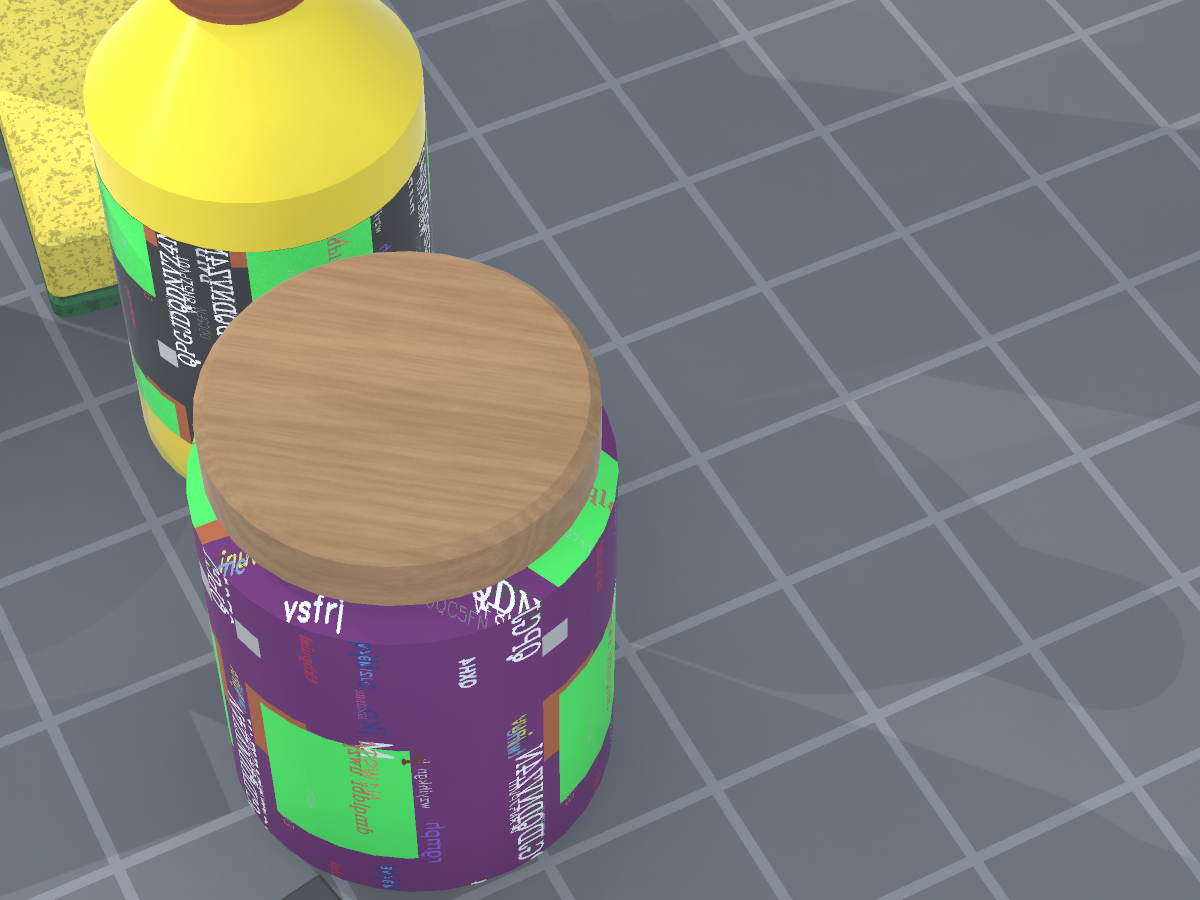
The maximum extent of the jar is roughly 12.4 cm.
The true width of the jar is 7.3 cm.
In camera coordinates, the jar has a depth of 44.9 cm.
